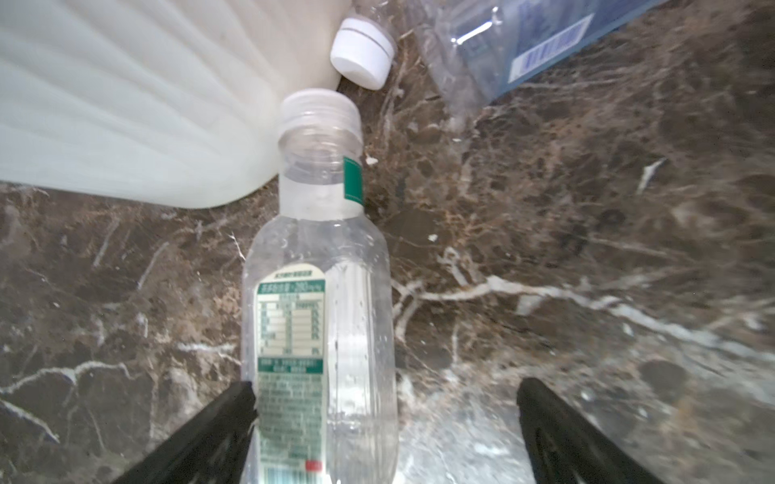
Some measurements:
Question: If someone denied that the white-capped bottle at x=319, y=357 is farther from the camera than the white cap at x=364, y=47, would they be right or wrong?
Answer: Right.

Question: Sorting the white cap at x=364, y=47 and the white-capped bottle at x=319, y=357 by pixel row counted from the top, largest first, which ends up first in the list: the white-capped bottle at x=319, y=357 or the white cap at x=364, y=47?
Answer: The white-capped bottle.

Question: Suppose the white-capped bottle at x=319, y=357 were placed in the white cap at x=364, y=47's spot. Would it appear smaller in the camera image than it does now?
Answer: Yes.

